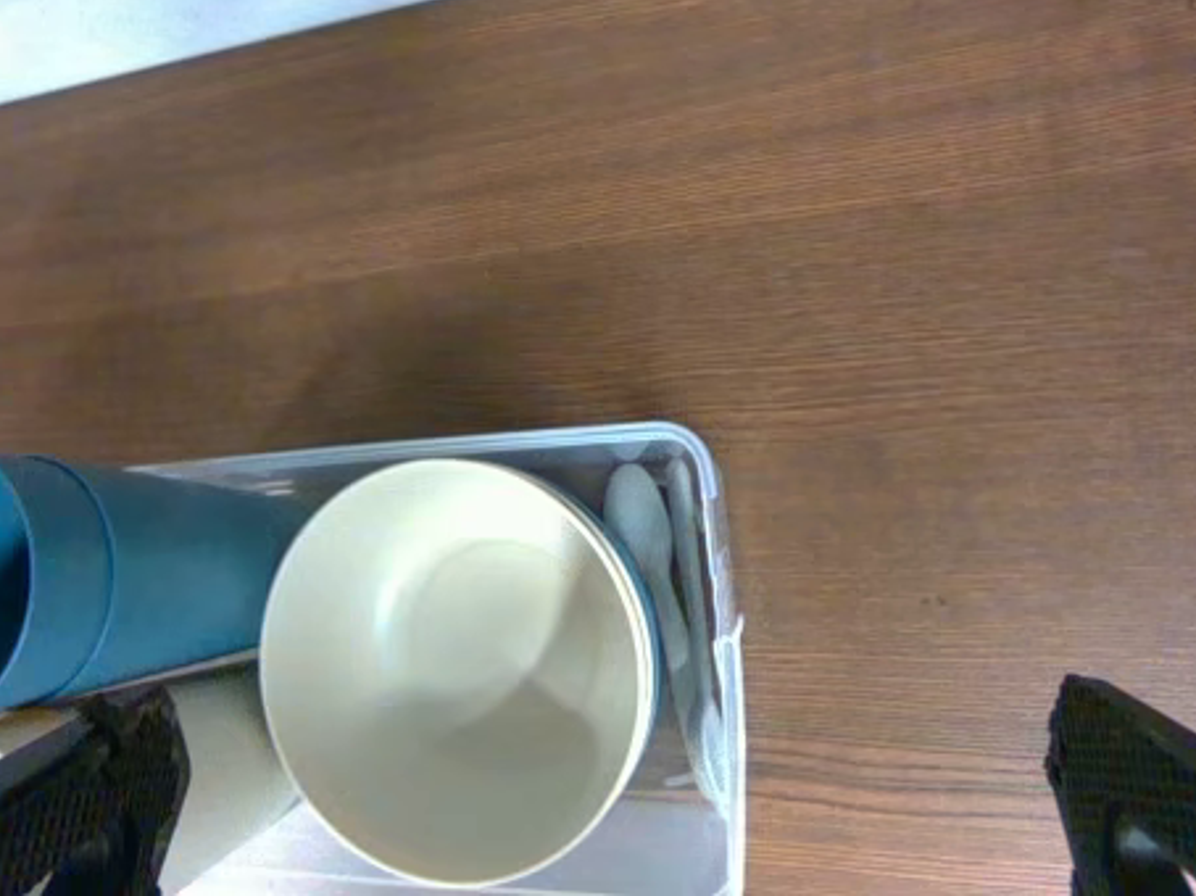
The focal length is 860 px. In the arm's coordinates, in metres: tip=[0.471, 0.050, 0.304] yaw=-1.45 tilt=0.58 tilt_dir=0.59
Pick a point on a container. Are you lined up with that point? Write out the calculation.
Container: at (665, 847)
Spot straight below the gripper: (790, 547)
Gap right in the image ≈ -0.060 m
Gap up in the image ≈ -0.143 m
Image right, in the arm's axes = (cos(yaw), sin(yaw)) = (cos(-1.45), sin(-1.45)) = (0.121, -0.993)
Image up, in the arm's axes = (-sin(yaw), cos(yaw)) = (0.993, 0.121)
Move = gap right × image right + gap up × image up = -0.060 × (0.121, -0.993) + (-0.143) × (0.993, 0.121) = (-0.149, 0.042) m
Goal = tip + move = (0.471, 0.050) + (-0.149, 0.042) = (0.322, 0.092) m
Length of the move = √((-0.149)² + 0.042²) = 0.155 m
Lined up (within 0.02 m)? 0.155 ≥ 0.02, so no
